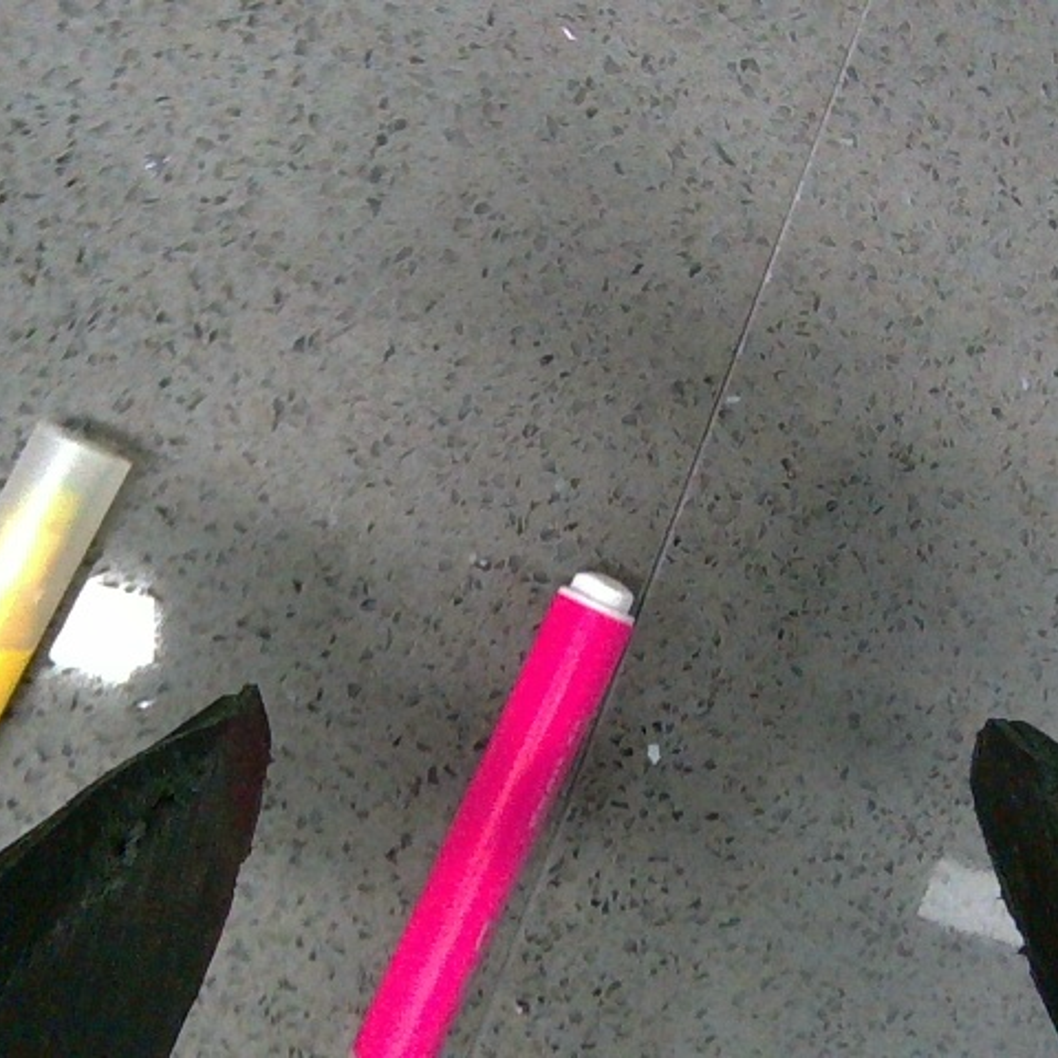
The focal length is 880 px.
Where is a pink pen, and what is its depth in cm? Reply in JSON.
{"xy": [583, 638], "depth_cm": 15.4}
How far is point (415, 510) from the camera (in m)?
0.158
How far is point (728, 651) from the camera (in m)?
0.174
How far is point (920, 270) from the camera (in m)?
0.182
